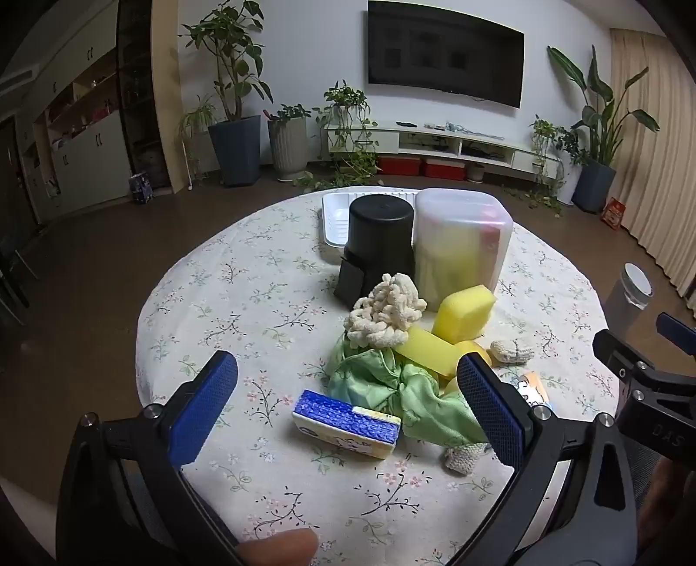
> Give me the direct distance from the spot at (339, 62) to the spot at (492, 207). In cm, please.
204.9
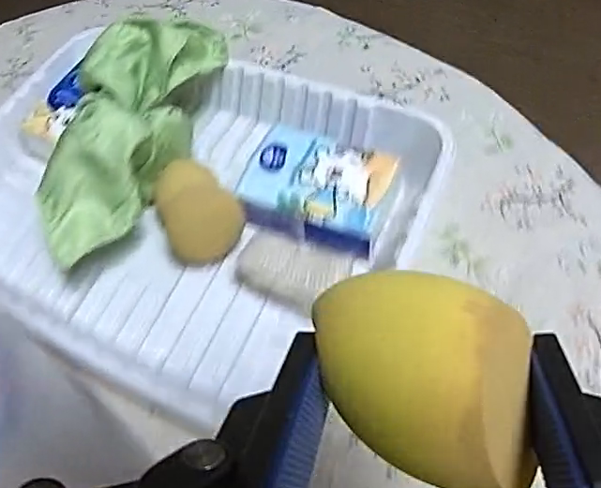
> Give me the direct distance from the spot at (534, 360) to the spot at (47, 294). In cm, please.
25.9
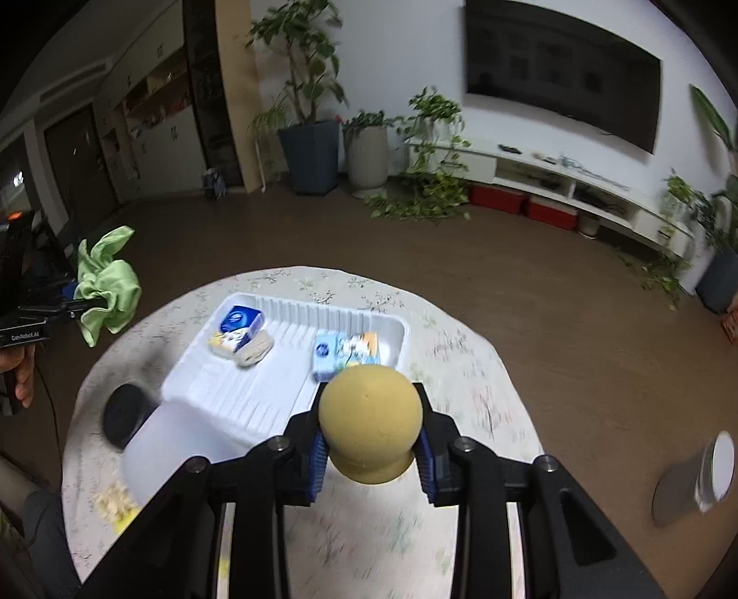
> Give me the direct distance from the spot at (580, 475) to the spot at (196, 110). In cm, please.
332.2
